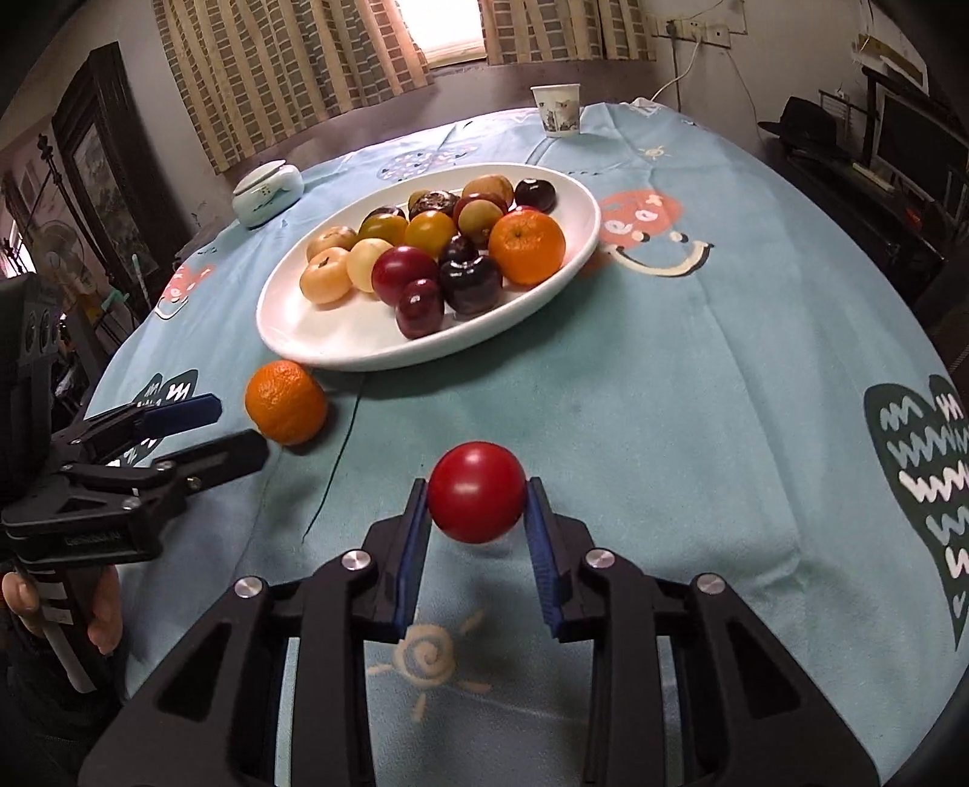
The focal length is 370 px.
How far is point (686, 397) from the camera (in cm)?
15.1
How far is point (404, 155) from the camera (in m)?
0.514
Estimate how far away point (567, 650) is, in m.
0.102
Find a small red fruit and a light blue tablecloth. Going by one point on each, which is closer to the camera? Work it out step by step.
Small red fruit: at (477, 492), depth ≈ 10.4 cm
Light blue tablecloth: at (697, 394), depth ≈ 15.0 cm
Comparison: 10.4 < 15.0
Answer: small red fruit
